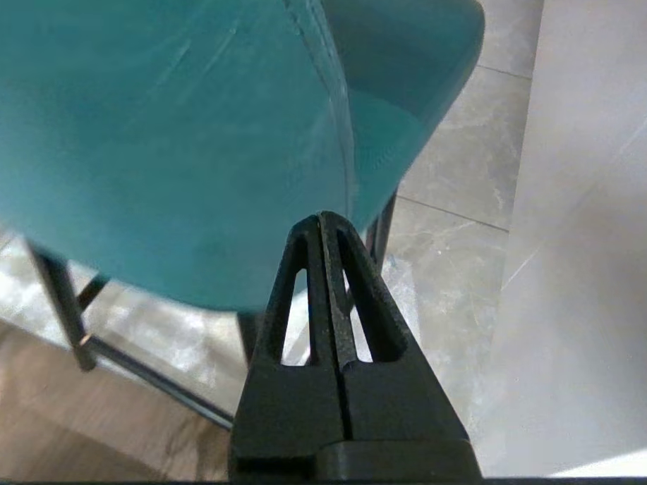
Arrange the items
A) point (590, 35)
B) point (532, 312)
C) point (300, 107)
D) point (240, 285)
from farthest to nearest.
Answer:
point (590, 35), point (532, 312), point (240, 285), point (300, 107)

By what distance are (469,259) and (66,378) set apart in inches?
32.95

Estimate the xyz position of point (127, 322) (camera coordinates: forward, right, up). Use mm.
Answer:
(848, -381, -155)

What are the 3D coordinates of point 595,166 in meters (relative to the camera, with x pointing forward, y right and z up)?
(0.609, 0.345, 0.097)

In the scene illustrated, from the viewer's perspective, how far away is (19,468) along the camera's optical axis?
0.69m

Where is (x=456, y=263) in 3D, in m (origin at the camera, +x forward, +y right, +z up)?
(1.007, 0.282, -0.045)

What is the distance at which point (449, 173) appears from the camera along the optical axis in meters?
1.16

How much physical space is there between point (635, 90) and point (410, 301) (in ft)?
1.69

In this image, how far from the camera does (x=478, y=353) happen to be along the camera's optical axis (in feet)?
2.91

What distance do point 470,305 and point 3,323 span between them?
0.92 meters

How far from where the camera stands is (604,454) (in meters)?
0.38

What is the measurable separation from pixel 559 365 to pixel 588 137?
349mm

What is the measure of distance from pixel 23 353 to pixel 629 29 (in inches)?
43.36

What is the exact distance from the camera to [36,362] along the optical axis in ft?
2.57

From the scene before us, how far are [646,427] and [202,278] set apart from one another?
1.098ft

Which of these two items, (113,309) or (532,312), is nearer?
(532,312)

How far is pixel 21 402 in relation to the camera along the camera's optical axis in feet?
2.44

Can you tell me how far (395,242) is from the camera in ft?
3.39

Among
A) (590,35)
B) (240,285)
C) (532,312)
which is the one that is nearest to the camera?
(240,285)

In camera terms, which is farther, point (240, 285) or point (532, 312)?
point (532, 312)

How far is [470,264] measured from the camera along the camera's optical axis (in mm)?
1007

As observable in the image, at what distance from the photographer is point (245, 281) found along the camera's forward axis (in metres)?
0.24

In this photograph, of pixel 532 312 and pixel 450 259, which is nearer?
pixel 532 312
